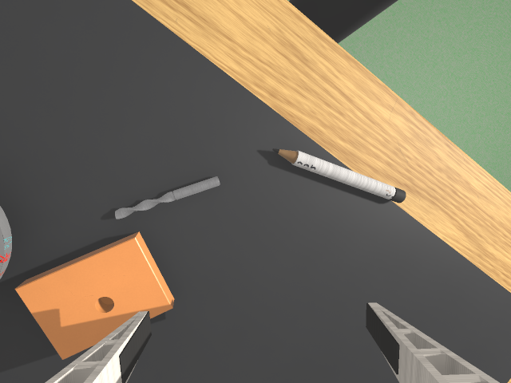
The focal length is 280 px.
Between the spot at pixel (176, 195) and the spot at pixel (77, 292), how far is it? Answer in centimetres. 8
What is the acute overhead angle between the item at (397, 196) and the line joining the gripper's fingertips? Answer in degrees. 22
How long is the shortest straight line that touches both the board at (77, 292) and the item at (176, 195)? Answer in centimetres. 1
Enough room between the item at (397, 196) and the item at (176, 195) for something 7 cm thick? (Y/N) N
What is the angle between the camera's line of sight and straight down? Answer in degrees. 15
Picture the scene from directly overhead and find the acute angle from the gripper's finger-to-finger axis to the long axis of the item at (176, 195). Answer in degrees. 15
